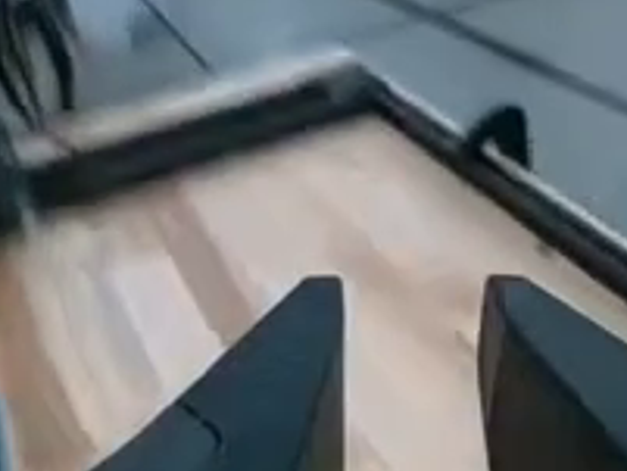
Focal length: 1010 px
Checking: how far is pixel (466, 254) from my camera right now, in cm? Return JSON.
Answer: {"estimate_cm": 67.9}
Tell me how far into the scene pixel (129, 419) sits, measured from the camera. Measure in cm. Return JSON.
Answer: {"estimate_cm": 58.2}
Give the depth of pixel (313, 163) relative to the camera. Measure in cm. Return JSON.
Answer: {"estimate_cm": 81.8}
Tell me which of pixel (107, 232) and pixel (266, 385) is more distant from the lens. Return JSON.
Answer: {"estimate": "pixel (107, 232)"}
